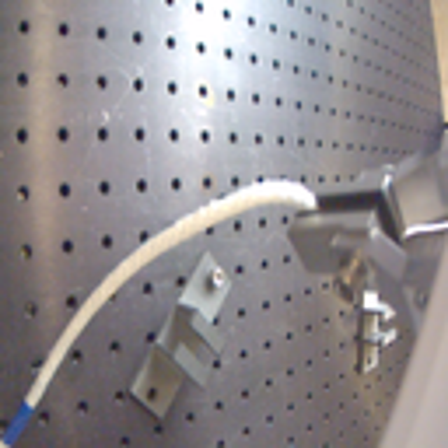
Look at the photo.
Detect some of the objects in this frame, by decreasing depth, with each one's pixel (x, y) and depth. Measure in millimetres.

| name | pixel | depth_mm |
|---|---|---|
| metal bracket | [372, 337] | 366 |
| metal bracket | [173, 358] | 216 |

